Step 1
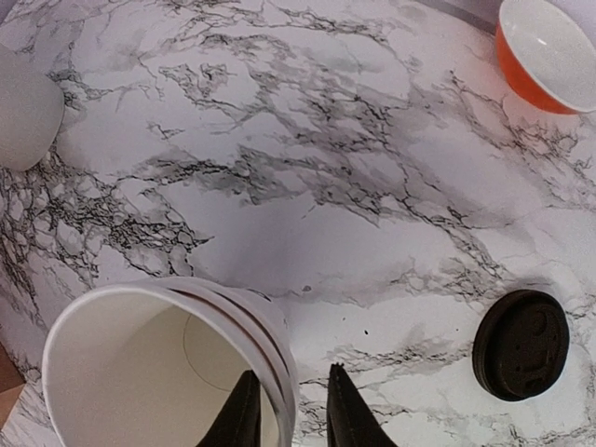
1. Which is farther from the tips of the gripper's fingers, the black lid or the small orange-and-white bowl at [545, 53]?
small orange-and-white bowl
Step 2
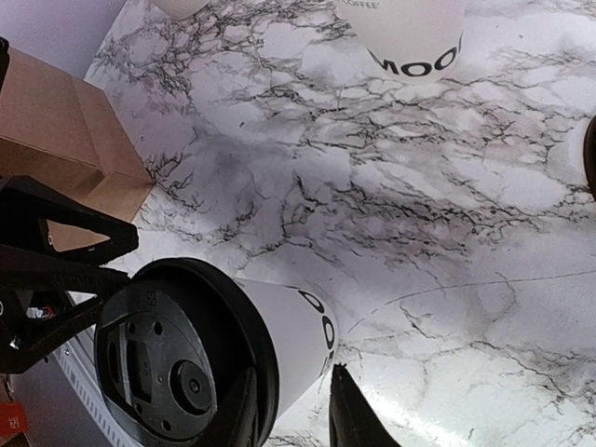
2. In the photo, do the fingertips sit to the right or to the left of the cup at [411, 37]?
left
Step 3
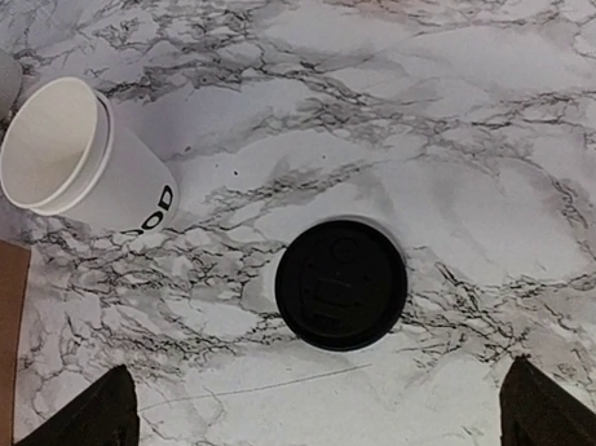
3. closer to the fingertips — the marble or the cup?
cup
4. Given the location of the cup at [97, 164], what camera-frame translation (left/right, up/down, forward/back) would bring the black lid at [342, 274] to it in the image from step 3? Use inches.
left by 5.6, up by 2.8, back by 1.8
